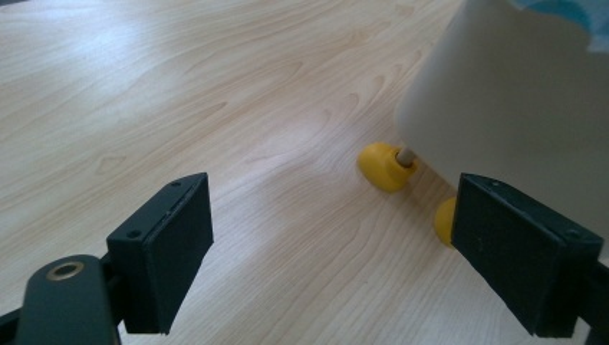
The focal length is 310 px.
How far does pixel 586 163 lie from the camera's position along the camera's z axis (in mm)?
132

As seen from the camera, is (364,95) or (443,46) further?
(364,95)

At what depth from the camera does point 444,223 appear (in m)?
0.248

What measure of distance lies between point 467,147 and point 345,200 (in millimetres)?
105

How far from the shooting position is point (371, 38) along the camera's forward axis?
374mm

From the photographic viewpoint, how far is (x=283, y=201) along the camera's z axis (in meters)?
0.236

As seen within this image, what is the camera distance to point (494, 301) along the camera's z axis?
0.237 m

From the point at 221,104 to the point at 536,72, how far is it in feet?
0.719

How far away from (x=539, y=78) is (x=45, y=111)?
303 millimetres

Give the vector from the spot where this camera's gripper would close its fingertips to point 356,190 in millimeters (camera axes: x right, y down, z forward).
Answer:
(34, 7, 143)

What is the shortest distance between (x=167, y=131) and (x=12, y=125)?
0.100 metres

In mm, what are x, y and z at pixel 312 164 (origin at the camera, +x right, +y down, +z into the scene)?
(7, -7, 260)

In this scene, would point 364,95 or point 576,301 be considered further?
point 364,95

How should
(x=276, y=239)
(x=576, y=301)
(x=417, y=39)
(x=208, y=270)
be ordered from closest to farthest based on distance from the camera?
1. (x=576, y=301)
2. (x=208, y=270)
3. (x=276, y=239)
4. (x=417, y=39)

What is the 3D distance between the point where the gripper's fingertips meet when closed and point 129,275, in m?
0.068

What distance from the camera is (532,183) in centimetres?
15.3

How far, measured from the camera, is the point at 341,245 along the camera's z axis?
22.9 centimetres

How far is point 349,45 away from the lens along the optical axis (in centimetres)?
35.6

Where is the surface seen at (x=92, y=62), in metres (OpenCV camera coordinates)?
(-0.177, -0.092, 0.258)

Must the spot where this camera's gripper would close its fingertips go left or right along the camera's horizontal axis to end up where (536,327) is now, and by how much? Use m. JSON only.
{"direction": "right", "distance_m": 0.043}

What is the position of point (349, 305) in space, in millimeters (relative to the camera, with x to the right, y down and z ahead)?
(31, 89, 209)

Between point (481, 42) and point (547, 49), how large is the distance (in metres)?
0.025

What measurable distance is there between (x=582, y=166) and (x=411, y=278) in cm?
13.2

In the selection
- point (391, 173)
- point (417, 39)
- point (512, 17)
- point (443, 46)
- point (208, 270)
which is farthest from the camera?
point (417, 39)

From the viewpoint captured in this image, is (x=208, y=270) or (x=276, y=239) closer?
(x=208, y=270)

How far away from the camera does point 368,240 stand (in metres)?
0.236

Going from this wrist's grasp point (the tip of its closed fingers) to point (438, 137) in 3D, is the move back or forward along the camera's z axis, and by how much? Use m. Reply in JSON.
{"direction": "forward", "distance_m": 0.064}
